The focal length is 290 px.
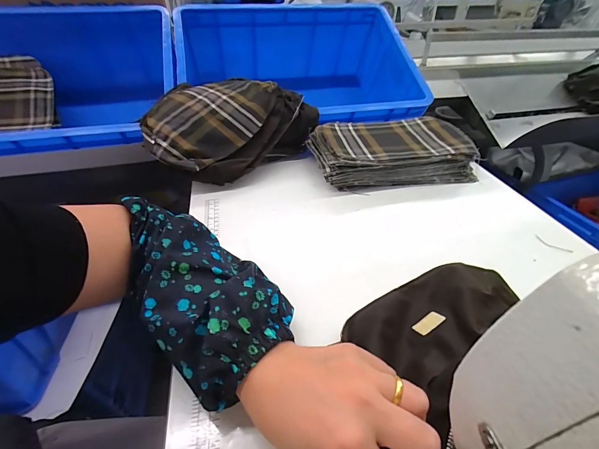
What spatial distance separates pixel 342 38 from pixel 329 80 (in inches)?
4.37

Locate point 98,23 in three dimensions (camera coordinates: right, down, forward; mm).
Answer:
(-445, -446, 645)

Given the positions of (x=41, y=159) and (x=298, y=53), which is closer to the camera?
(x=41, y=159)

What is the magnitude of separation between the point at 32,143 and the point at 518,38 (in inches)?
57.30

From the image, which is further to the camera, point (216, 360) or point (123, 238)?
point (123, 238)

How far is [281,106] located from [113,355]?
67.2 centimetres

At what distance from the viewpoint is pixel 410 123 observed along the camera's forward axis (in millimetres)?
584

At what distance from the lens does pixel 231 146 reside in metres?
0.494

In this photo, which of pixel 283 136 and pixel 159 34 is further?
pixel 159 34

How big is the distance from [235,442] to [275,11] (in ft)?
2.700

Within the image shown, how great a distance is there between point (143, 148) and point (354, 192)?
0.396m

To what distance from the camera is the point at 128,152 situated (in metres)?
0.545

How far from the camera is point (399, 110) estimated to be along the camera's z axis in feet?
2.054

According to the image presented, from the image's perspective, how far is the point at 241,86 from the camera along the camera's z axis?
54.5 cm

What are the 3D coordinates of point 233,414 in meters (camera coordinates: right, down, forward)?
(-0.056, 0.159, 0.244)

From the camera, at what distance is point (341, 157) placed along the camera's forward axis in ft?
1.516

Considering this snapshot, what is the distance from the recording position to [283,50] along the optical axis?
0.838m

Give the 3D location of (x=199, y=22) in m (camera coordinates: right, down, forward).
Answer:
(-0.235, -0.475, 0.685)

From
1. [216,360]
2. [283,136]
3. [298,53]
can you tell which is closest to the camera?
[216,360]

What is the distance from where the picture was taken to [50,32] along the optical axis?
2.149 feet

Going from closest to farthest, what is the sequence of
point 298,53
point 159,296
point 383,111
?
point 159,296 < point 383,111 < point 298,53

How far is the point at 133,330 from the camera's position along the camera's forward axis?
2.348 ft

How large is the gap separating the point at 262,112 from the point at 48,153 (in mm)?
381
